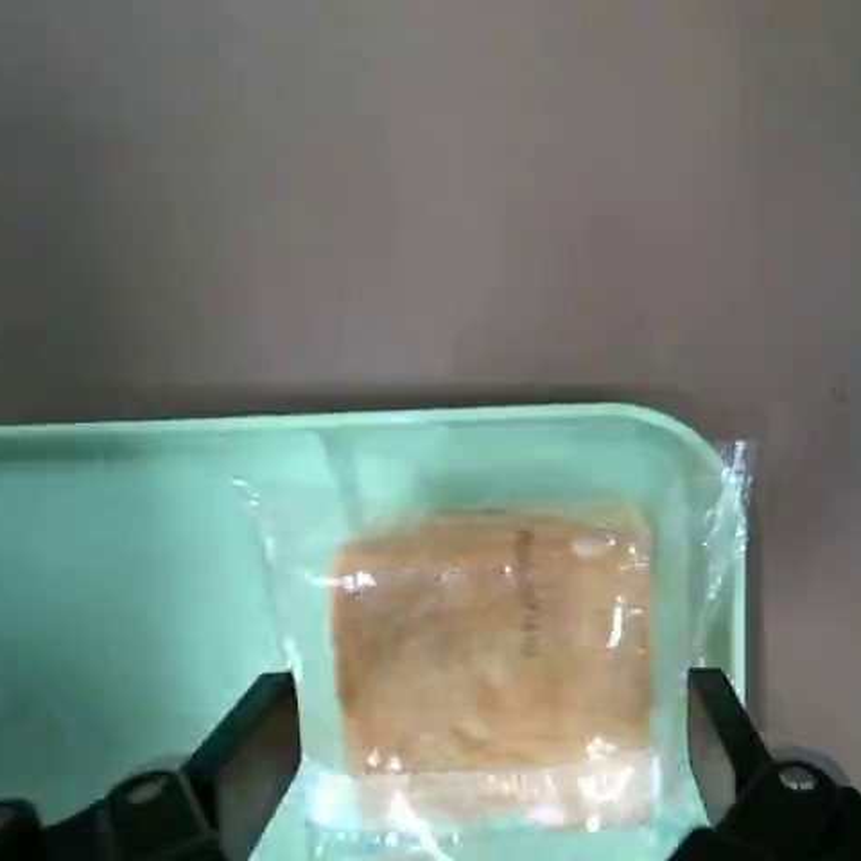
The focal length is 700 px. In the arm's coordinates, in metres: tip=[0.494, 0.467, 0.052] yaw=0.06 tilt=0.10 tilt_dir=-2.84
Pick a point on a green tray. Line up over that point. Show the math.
Green tray: at (117, 619)
Going straight down, the gripper lands at: (513, 632)
Gap right in the image: about -0.128 m
Gap up in the image: about -0.010 m
Image right, in the arm's axes = (cos(yaw), sin(yaw)) = (cos(0.06), sin(0.06)) = (0.998, 0.060)
Image up, in the arm's axes = (-sin(yaw), cos(yaw)) = (-0.060, 0.998)
Move = gap right * image right + gap up * image up = -0.128 * (0.998, 0.060) + (-0.010) * (-0.060, 0.998) = (-0.127, -0.018) m
Target = tip + move = (0.494, 0.467) + (-0.127, -0.018) = (0.367, 0.449) m
Length of the move = sqrt((-0.127)^2 + (-0.018)^2) = 0.128 m
Lined up to begin with (within 0.02 m)? 0.128 >= 0.02, so no
